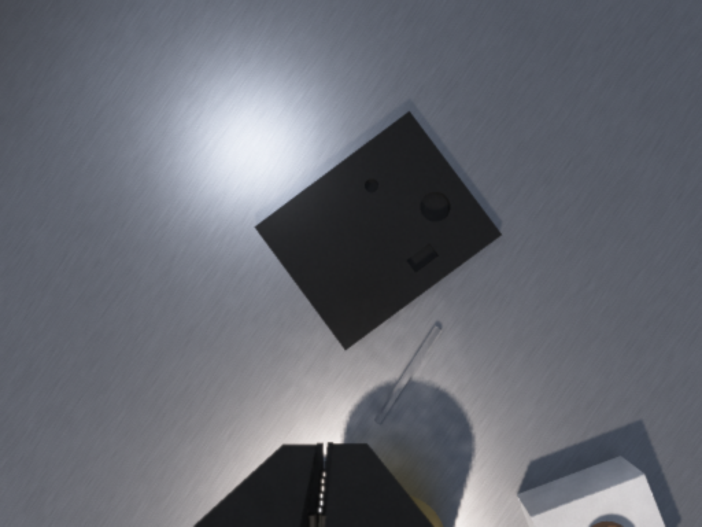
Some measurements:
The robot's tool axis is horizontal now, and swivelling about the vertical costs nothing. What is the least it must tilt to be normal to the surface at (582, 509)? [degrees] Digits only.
90
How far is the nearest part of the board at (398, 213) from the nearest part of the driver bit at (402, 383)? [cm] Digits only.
2.3
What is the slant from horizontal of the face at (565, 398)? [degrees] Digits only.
0
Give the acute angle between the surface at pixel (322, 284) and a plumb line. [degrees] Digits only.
90
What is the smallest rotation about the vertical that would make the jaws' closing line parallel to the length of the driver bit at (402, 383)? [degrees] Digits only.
56
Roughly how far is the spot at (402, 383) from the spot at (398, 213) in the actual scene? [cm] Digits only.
11.3
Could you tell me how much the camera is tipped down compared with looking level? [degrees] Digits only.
88
